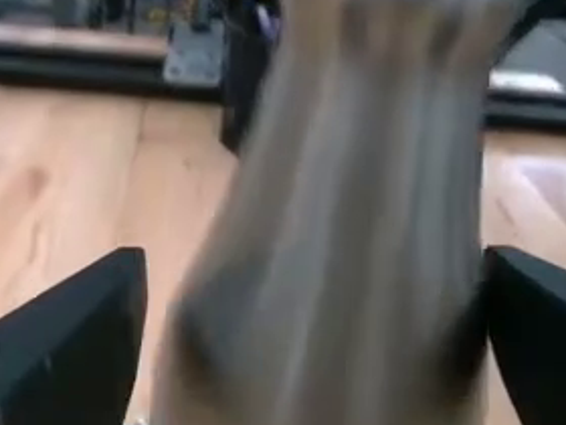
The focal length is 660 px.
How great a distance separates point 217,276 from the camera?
9.0cm

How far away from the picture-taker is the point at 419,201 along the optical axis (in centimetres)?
8.2

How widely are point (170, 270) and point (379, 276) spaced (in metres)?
0.301

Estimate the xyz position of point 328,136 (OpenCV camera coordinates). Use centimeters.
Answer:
(0.5, -0.9, 8.0)

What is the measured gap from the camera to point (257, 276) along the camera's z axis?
8.6 centimetres

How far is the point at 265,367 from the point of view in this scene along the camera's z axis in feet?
0.284

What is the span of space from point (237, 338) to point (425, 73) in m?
0.042

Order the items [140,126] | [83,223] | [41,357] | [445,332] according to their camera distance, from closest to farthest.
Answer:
[41,357], [445,332], [83,223], [140,126]

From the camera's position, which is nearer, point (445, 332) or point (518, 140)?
point (445, 332)

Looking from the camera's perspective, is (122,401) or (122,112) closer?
(122,401)

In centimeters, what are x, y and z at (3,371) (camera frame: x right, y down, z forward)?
(-2.8, 1.6, 6.4)

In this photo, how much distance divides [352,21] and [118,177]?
1.321 feet

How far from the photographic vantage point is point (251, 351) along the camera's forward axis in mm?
87

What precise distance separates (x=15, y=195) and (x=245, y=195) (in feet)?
1.218

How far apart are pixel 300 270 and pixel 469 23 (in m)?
0.036

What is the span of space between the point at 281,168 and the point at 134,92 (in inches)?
20.95

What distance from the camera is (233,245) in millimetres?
89

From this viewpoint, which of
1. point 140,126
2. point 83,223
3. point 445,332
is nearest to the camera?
point 445,332

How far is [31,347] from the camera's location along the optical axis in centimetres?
6.9

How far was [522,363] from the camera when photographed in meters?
0.090

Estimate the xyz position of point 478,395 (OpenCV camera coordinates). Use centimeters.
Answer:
(2.7, 2.5, 9.5)

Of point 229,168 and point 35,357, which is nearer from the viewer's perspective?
point 35,357

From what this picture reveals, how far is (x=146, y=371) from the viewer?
30.9 cm
